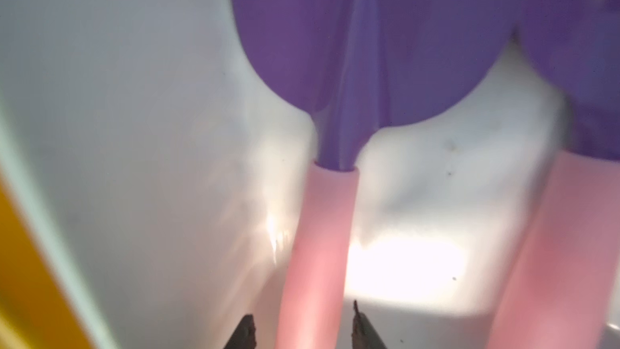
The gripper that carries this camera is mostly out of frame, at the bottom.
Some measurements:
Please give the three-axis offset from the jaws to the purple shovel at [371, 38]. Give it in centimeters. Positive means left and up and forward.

[-1.9, 8.8, 1.7]

